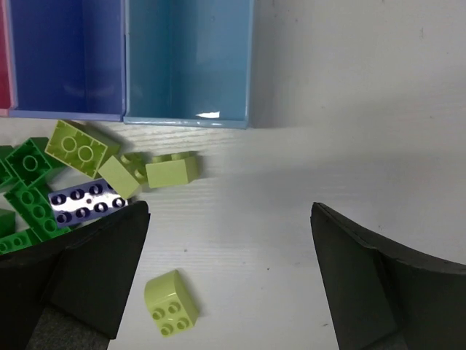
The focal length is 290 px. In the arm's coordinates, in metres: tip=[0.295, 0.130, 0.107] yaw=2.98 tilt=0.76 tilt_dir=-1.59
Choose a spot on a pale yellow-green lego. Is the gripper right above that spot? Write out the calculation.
Pale yellow-green lego: at (170, 305)
Going straight down, the gripper lands at: (249, 182)
Gap right in the image ≈ -0.064 m
Gap up in the image ≈ -0.105 m
Image right, in the arm's axes = (cos(yaw), sin(yaw)) = (cos(2.98), sin(2.98)) = (-0.987, 0.161)
Image up, in the arm's axes = (-sin(yaw), cos(yaw)) = (-0.161, -0.987)
Move = gap right × image right + gap up × image up = -0.064 × (-0.987, 0.161) + (-0.105) × (-0.161, -0.987) = (0.080, 0.093) m
Target = tip + move = (0.295, 0.130) + (0.080, 0.093) = (0.375, 0.223) m
Distance to move = √(0.080² + 0.093²) = 0.123 m
Lined up (within 0.02 m)? 0.123 ≥ 0.02, so no
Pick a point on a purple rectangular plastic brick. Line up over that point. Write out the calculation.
Purple rectangular plastic brick: at (76, 204)
Going straight down, the gripper lands at: (249, 182)
Gap right in the image ≈ -0.144 m
Gap up in the image ≈ -0.018 m
Image right, in the arm's axes = (cos(yaw), sin(yaw)) = (cos(2.98), sin(2.98)) = (-0.987, 0.161)
Image up, in the arm's axes = (-sin(yaw), cos(yaw)) = (-0.161, -0.987)
Move = gap right × image right + gap up × image up = -0.144 × (-0.987, 0.161) + (-0.018) × (-0.161, -0.987) = (0.145, -0.005) m
Target = tip + move = (0.295, 0.130) + (0.145, -0.005) = (0.440, 0.125) m
Distance to move = √(0.145² + (-0.005)²) = 0.145 m
Lined up already (within 0.02 m)? 0.145 ≥ 0.02, so no
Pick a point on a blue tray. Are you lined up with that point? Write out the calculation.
Blue tray: at (188, 47)
Going straight down, the gripper lands at: (249, 182)
Gap right in the image ≈ -0.048 m
Gap up in the image ≈ 0.110 m
Image right, in the arm's axes = (cos(yaw), sin(yaw)) = (cos(2.98), sin(2.98)) = (-0.987, 0.161)
Image up, in the arm's axes = (-sin(yaw), cos(yaw)) = (-0.161, -0.987)
Move = gap right × image right + gap up × image up = -0.048 × (-0.987, 0.161) + 0.110 × (-0.161, -0.987) = (0.030, -0.116) m
Target = tip + move = (0.295, 0.130) + (0.030, -0.116) = (0.325, 0.014) m
Distance to move = √(0.030² + (-0.116)²) = 0.120 m
Lined up (within 0.02 m)? 0.120 ≥ 0.02, so no
